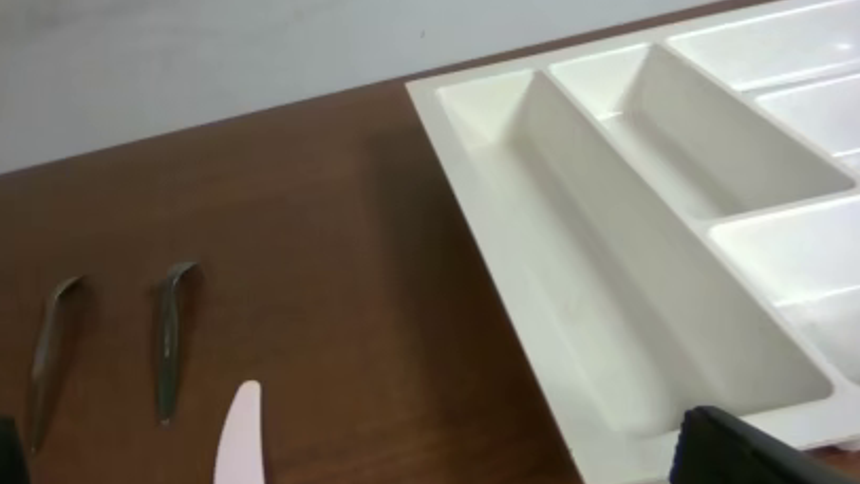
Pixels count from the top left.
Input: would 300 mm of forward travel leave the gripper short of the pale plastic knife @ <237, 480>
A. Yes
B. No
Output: B. No
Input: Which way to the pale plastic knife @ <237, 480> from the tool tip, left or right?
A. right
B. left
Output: B. left
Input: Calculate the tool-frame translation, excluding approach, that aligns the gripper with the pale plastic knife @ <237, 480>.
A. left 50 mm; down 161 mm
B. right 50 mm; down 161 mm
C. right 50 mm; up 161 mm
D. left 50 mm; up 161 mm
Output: A. left 50 mm; down 161 mm
